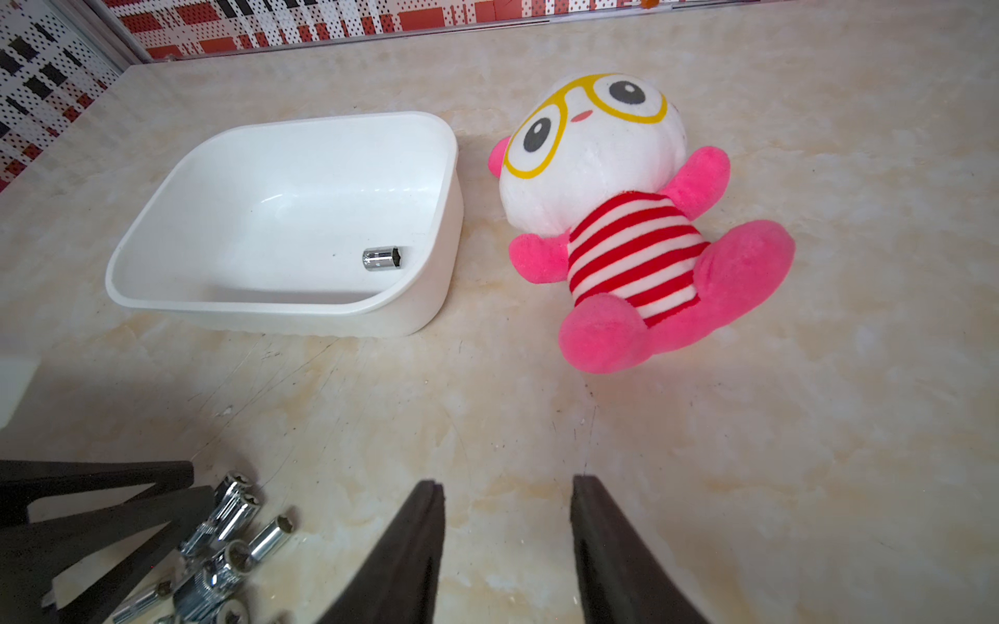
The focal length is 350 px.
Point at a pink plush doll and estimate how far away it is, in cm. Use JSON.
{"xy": [598, 189], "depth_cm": 19.5}
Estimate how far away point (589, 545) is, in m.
0.079
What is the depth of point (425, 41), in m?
0.458
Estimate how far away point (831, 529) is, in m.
0.174
